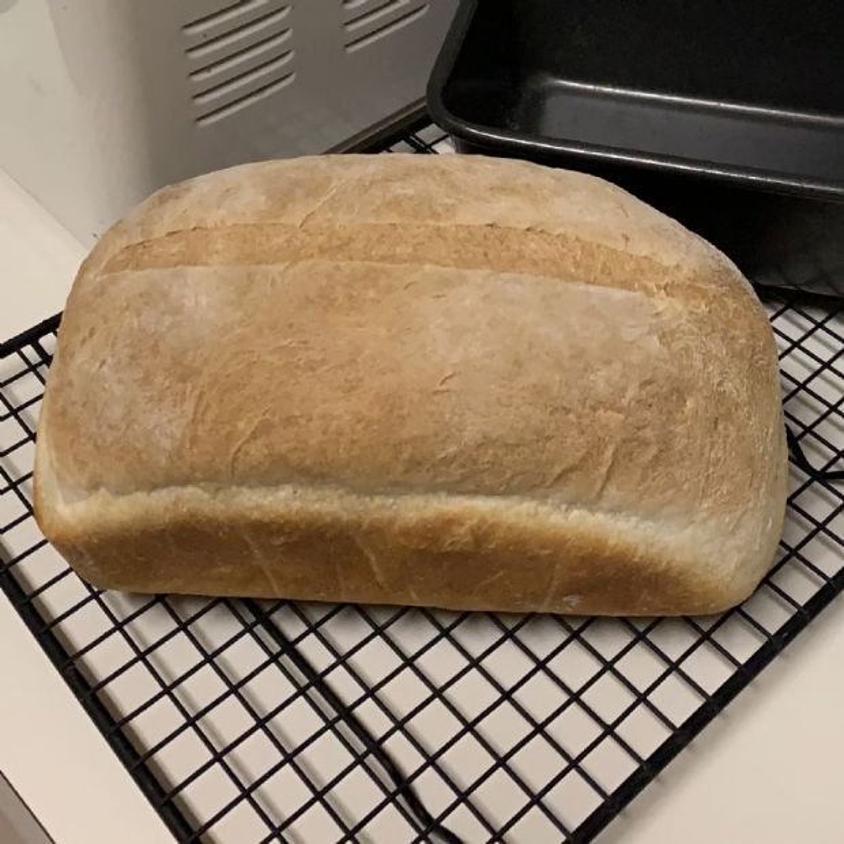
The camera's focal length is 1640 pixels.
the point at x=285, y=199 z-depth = 21.7 in
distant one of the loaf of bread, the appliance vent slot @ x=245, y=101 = the appliance vent slot
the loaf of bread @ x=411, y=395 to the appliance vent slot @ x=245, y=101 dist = 7.0 in
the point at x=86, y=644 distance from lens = 21.2 in
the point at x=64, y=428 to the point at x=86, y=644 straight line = 2.9 in
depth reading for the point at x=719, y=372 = 20.3 in
